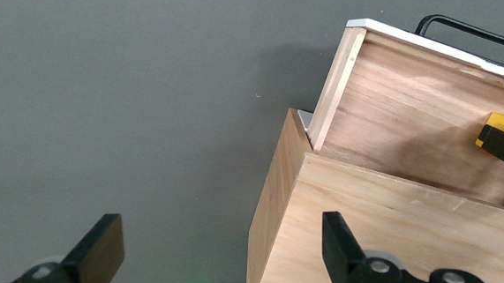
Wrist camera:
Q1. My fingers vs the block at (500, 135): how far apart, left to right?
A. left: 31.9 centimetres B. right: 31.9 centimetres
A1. B.

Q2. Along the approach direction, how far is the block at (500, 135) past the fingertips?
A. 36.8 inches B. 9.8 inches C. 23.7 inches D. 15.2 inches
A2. B.

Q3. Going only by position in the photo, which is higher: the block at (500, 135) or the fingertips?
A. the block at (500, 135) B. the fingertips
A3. A.

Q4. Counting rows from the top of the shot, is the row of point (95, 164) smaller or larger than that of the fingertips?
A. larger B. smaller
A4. B.

